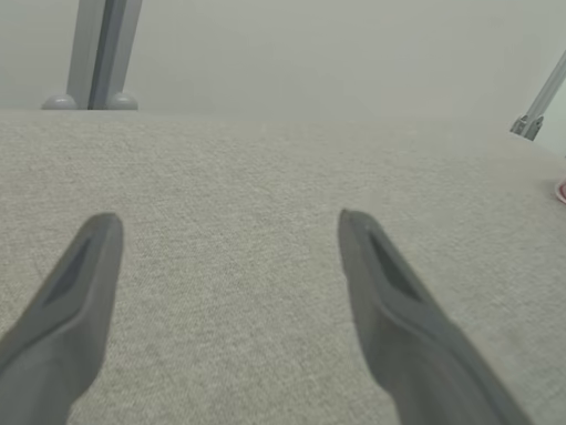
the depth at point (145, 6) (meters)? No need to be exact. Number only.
0.58
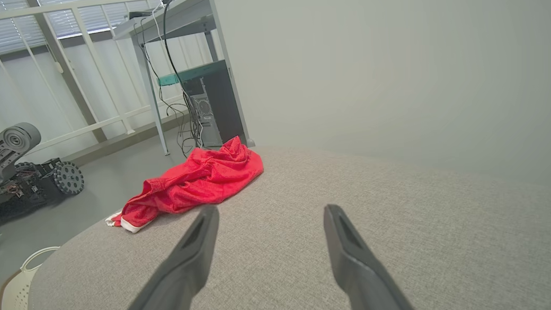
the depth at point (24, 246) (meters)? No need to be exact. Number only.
1.05
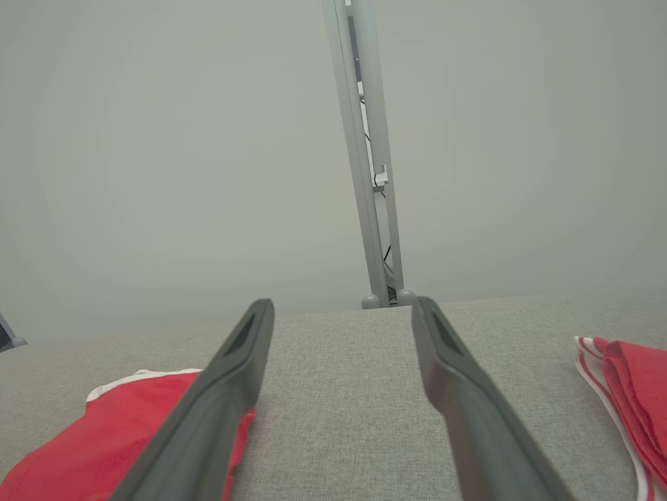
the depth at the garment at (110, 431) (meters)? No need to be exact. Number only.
0.22
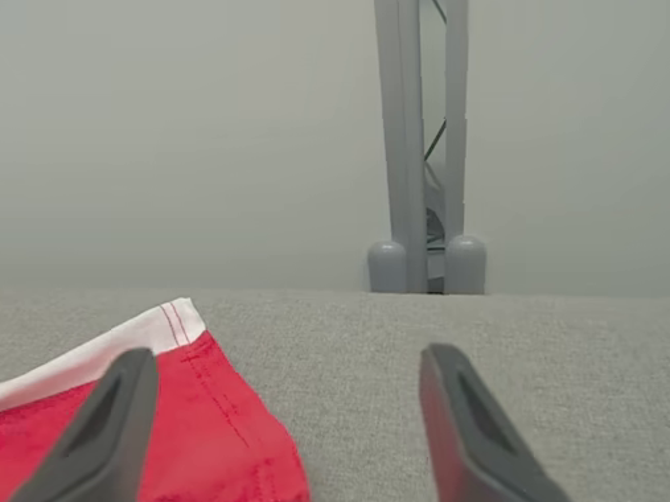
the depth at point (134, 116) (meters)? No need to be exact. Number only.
0.63
